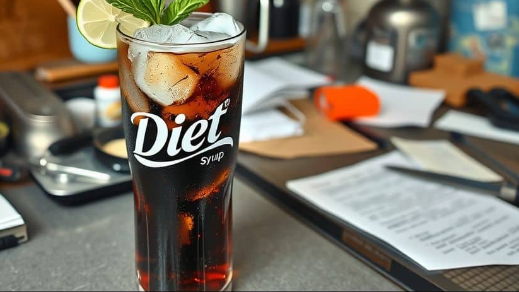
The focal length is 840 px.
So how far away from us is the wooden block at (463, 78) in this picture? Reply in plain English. The camera is separated from the wooden block at (463, 78) by 85.5 centimeters.
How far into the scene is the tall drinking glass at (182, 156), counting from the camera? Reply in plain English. The depth of the tall drinking glass at (182, 156) is 49.4 centimeters.
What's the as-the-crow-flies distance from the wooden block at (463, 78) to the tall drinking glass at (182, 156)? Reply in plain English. The segment joining the wooden block at (463, 78) and the tall drinking glass at (182, 156) has a length of 45.6 centimeters.
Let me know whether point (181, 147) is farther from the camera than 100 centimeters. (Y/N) N
